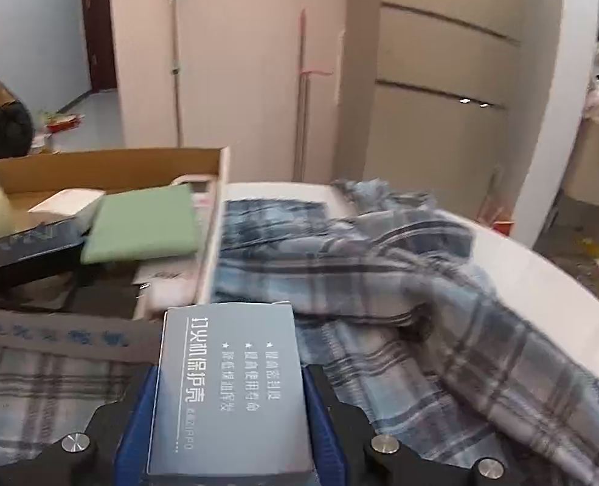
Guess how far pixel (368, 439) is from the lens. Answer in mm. 77 mm.
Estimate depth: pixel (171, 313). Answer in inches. 4.9 in.
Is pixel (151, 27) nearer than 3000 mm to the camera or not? Yes.
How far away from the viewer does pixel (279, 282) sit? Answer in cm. 23.2 cm.
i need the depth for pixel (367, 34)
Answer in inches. 42.5 in.
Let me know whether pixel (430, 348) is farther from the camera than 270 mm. No.
